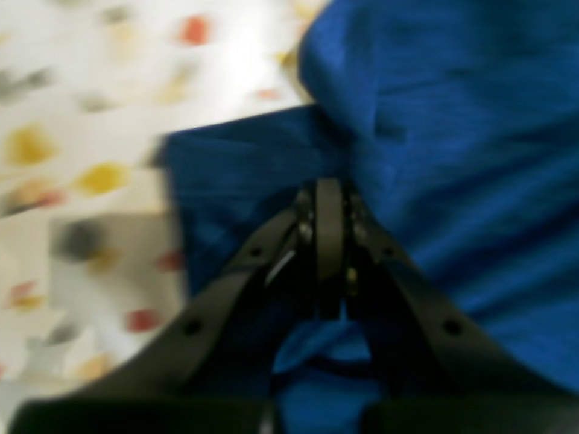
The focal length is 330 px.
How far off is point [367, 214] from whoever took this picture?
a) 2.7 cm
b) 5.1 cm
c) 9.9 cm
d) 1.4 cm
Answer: c
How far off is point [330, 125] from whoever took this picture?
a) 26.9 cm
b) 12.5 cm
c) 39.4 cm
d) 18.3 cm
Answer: b
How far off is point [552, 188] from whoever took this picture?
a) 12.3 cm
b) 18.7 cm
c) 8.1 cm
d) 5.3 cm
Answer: a
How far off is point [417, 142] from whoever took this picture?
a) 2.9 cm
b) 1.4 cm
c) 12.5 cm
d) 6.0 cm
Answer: c
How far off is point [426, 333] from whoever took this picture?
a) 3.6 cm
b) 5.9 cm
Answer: b
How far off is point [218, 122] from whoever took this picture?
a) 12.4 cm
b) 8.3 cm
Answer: a
